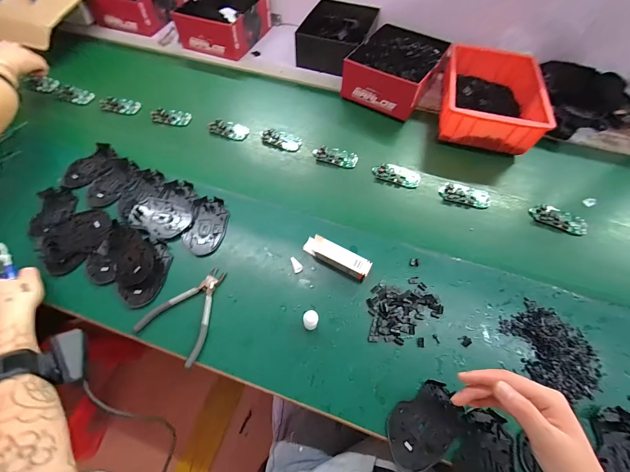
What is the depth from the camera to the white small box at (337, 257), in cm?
46.2
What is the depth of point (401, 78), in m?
0.643
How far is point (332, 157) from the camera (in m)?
0.589
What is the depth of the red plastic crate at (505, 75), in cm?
63.5
